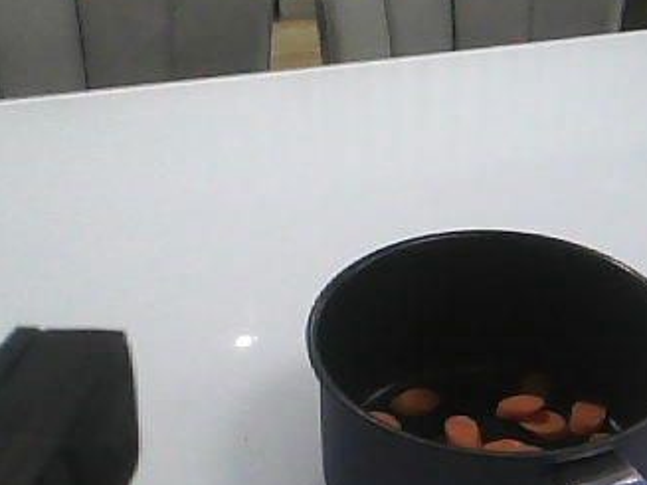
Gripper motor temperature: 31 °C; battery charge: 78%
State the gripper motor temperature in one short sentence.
The gripper motor temperature is 31 °C.

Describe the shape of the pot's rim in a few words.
Round, like a circle

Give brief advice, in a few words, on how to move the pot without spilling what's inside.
Keep it level and lift slowly

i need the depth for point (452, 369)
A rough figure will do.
About 54 centimetres.

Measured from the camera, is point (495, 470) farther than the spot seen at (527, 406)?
No.

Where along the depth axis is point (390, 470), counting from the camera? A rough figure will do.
About 39 centimetres.

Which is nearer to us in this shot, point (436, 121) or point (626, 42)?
Point (436, 121).

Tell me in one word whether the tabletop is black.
No

